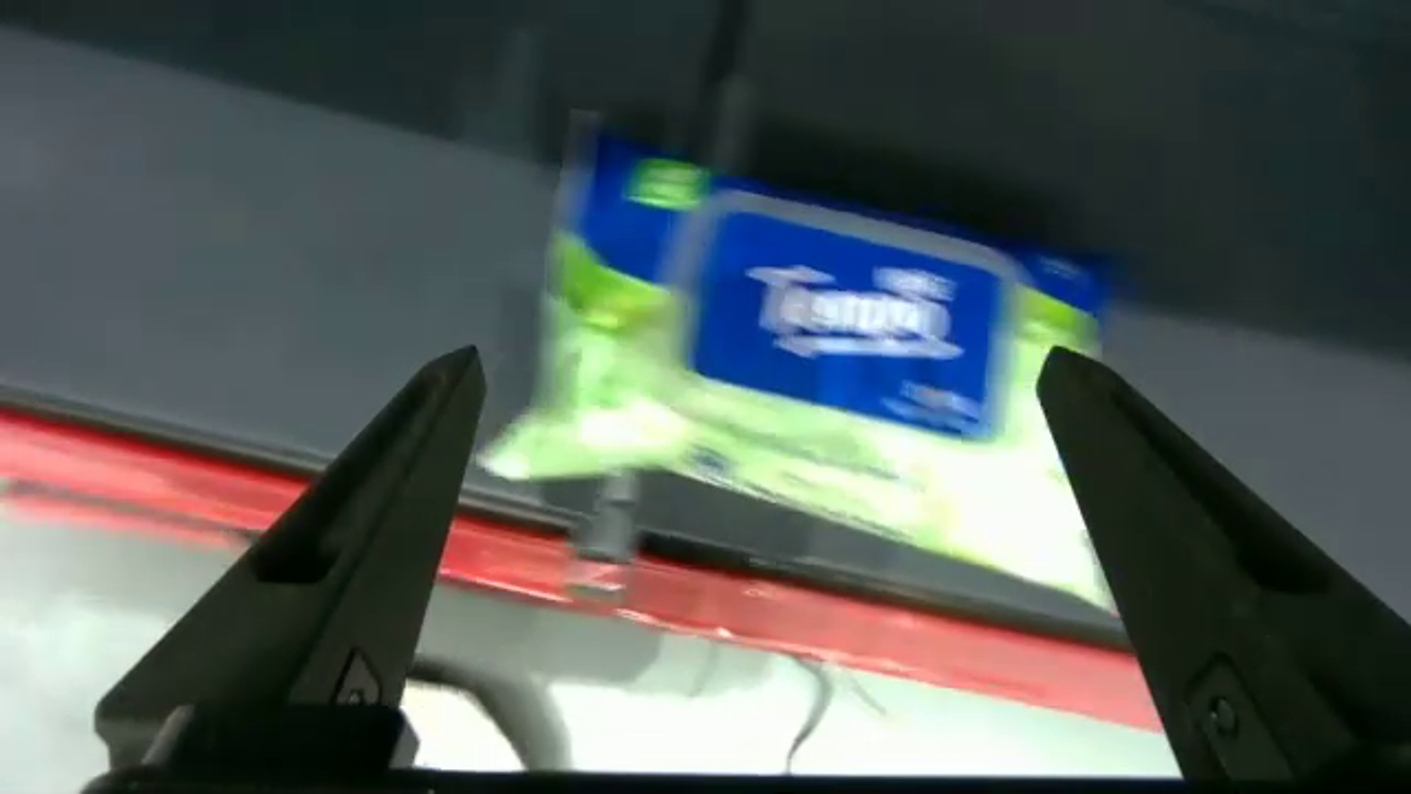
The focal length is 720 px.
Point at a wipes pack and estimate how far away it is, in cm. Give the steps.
Position in the image: (801, 340)
Endpoints: (800, 508), (865, 211)
Size in the image = √((865 - 800)² + (508 - 211)²) = 304 px
Actual size ≈ 10.0 cm
Depth = focal length · actual size / size in the image = 720 · 10.0 / 304 = 23.7 cm
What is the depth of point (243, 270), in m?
0.27
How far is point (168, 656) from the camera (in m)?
0.07
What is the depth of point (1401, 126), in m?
0.32
